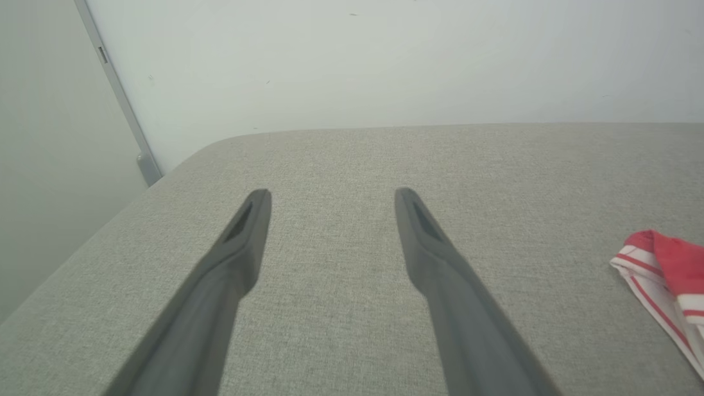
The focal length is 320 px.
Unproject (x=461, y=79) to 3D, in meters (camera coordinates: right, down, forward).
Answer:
(0.228, -0.246, 0.642)

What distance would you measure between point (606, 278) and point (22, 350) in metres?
0.46

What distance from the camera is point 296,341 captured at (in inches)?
8.81

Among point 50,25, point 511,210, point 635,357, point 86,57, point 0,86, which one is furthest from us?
point 86,57

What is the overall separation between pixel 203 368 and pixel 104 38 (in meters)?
0.96

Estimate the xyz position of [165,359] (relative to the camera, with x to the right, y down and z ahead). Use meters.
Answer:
(-0.035, 0.030, 0.058)

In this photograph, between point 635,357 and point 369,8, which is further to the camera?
point 369,8

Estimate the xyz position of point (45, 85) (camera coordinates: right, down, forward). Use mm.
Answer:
(-630, -231, 592)

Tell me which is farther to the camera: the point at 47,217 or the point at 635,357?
the point at 47,217

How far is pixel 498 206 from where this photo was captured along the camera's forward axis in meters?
0.31

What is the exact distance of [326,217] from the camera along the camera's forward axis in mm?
321

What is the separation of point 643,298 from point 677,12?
2.062 feet

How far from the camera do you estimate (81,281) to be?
0.30 meters

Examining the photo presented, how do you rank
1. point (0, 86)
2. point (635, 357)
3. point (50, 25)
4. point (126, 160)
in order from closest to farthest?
point (635, 357) → point (0, 86) → point (50, 25) → point (126, 160)

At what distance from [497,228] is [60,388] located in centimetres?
36.1

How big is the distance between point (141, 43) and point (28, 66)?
227mm

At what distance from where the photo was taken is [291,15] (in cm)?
62.0

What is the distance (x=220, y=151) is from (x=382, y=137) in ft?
0.89

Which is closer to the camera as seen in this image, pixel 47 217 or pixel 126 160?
pixel 47 217

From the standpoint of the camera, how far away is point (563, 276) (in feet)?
0.78

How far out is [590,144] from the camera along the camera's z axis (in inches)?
15.31

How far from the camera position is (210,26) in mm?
657

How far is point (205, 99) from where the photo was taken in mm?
765
